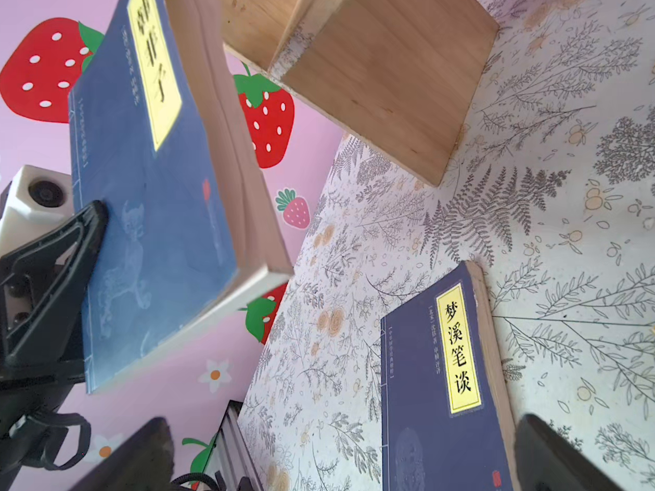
Assuming x increases rightward, does the navy book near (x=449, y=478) have a smaller x-coordinate than the image's centre pixel? -> No
If this photo were rotated 90 degrees clockwise, would the navy book end up nearer the top or bottom? -> Bottom
